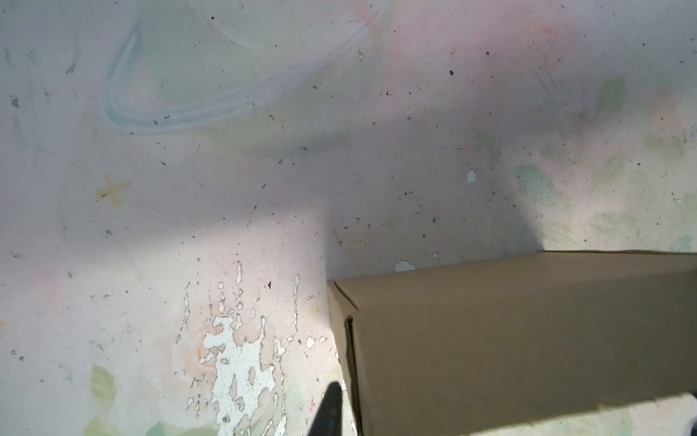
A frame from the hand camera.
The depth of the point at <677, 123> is 28.6 centimetres.
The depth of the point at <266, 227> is 23.3 centimetres.
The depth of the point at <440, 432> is 7.1 centimetres.
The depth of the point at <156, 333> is 22.1 centimetres.
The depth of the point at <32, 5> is 22.3 centimetres.
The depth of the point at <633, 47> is 28.3 centimetres.
